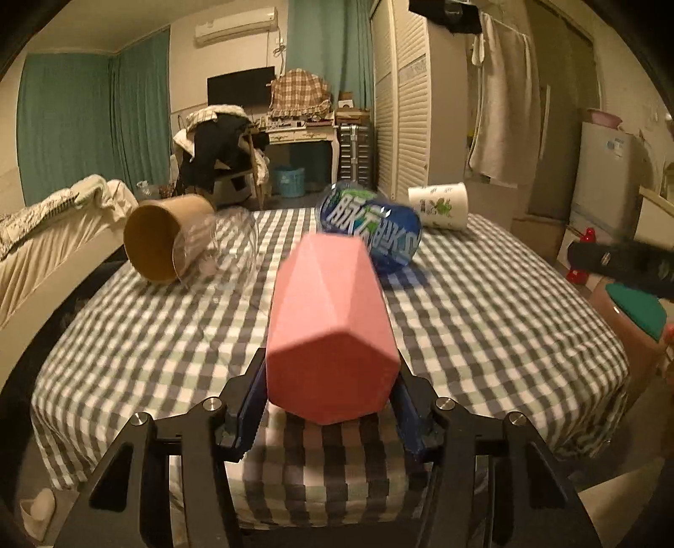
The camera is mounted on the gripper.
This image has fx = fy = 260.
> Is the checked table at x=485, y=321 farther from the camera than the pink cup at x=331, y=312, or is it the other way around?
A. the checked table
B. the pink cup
A
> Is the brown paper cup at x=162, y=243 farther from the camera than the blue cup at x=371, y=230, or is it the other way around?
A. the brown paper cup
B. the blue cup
A
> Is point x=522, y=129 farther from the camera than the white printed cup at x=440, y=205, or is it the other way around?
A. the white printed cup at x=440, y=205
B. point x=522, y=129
B
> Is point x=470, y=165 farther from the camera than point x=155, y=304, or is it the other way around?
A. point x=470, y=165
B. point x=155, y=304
A
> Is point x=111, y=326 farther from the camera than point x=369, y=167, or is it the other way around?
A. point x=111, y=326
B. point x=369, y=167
B
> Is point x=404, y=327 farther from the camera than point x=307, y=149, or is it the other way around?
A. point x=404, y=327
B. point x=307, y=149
B
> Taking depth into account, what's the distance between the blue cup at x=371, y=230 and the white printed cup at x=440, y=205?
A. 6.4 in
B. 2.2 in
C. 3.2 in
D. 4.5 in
A
